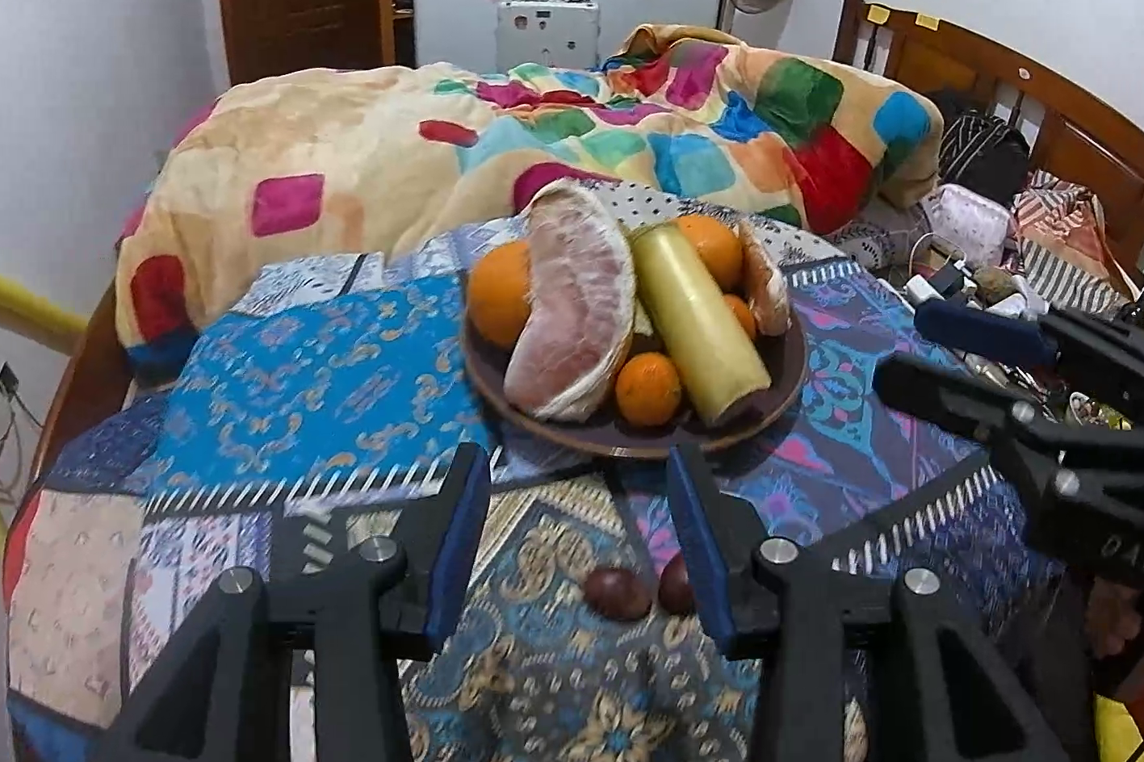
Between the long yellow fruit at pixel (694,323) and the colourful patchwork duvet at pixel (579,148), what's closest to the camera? Between the long yellow fruit at pixel (694,323) and the colourful patchwork duvet at pixel (579,148), the one that comes first in depth is the long yellow fruit.
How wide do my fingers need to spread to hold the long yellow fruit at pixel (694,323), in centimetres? The breadth of the long yellow fruit at pixel (694,323) is about 4 cm.
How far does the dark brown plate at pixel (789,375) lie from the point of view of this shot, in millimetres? The distance between the lens and the dark brown plate at pixel (789,375) is 242 mm.
